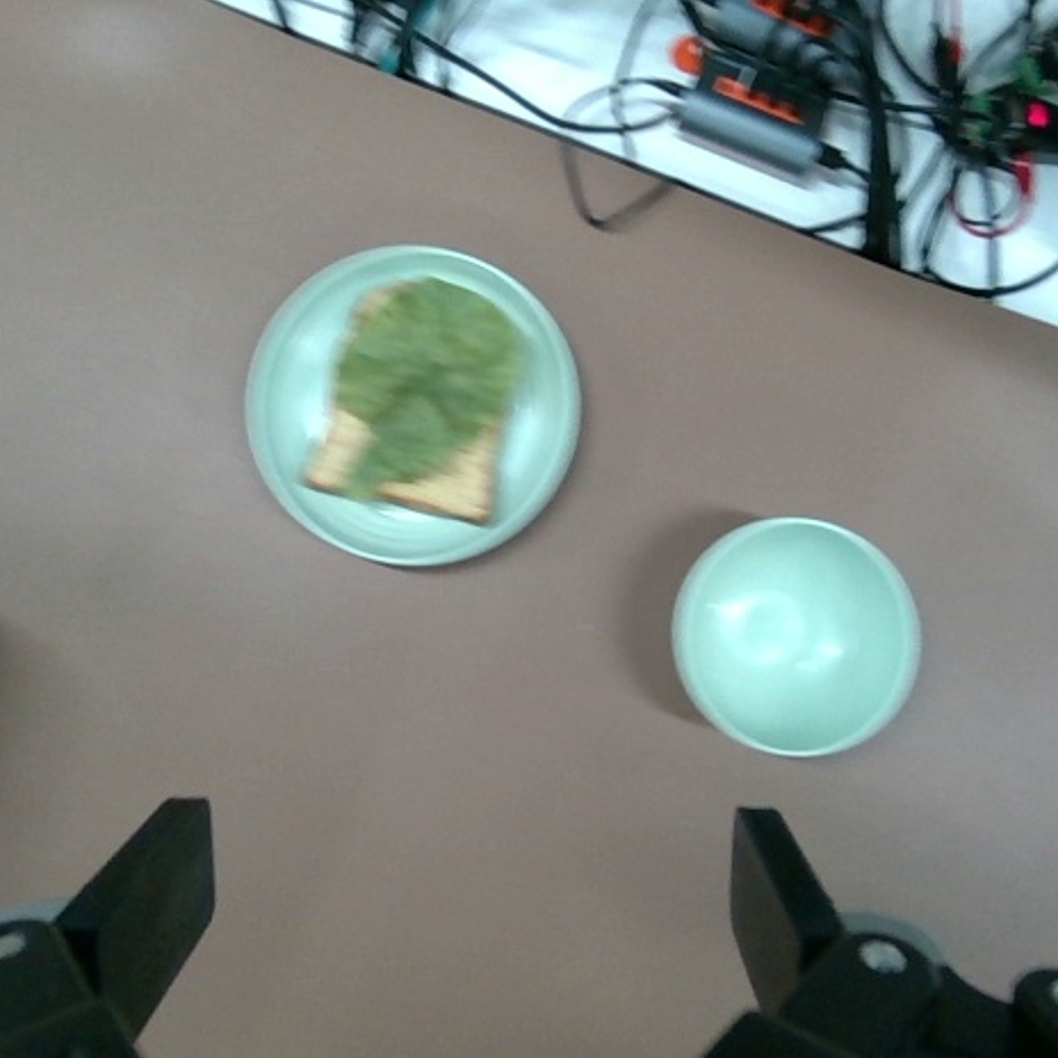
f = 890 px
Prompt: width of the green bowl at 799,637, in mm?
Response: 140

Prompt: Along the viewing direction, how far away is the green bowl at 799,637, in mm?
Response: 541

